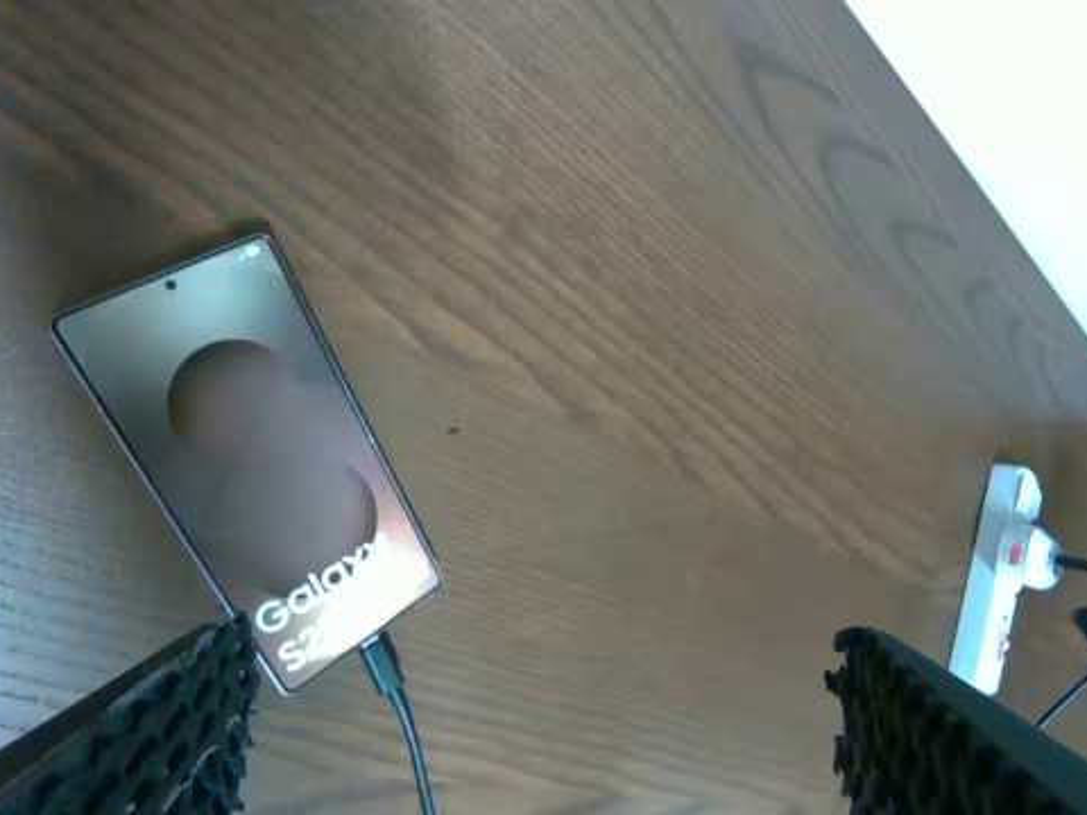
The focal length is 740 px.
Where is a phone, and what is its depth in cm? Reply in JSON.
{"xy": [200, 354], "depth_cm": 25.7}
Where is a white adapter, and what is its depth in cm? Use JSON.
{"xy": [1015, 551], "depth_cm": 63.9}
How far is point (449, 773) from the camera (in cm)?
34.0
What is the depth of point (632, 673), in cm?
41.0
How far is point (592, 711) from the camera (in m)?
0.39
